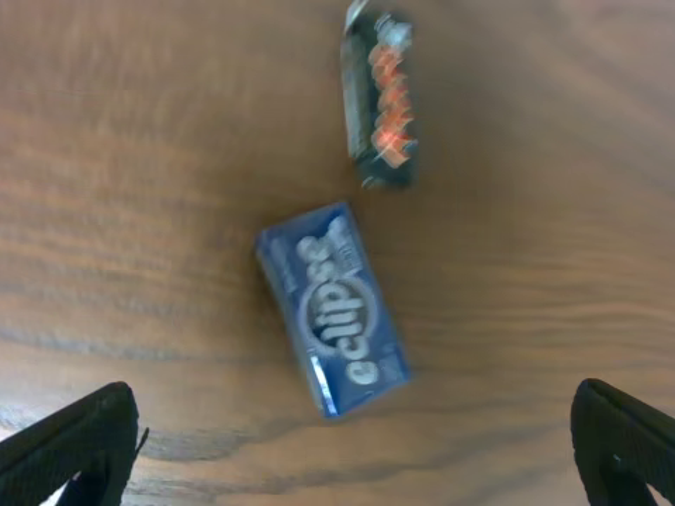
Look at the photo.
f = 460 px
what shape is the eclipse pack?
it's a rectangular box shape.

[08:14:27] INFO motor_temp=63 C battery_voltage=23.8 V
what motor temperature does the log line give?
the motor temperature is 63 C.

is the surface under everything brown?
yes, it's brown

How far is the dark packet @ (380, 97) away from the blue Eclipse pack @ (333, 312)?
9.7 cm.

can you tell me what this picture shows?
a blue eclipse pack and a dark packet with orange-red markings lie on a wooden surface, with black gripper fingers at the bottom corners.

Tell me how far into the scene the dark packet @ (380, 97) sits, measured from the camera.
20.0 cm.

